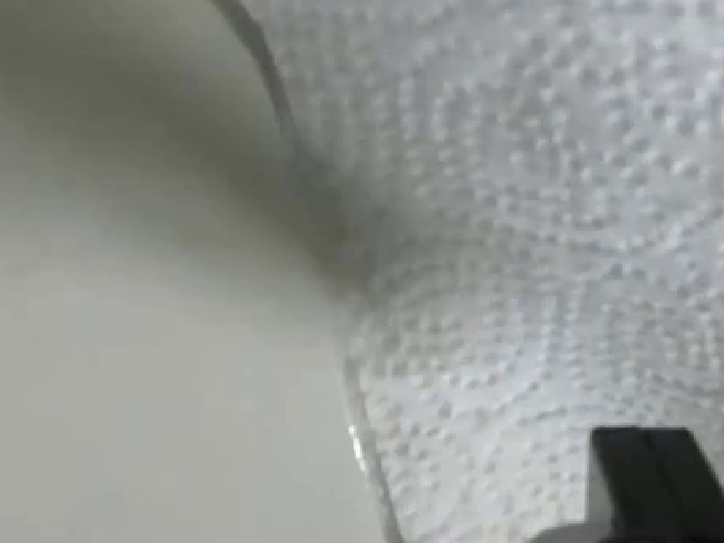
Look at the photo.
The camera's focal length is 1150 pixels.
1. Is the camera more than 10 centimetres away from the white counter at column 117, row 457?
Yes.
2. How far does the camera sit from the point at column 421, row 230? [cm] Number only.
16.4
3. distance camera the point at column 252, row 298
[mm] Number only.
170
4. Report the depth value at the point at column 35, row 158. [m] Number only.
0.154
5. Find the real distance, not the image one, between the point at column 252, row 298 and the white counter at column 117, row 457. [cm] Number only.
3.2
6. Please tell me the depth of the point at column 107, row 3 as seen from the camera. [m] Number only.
0.150
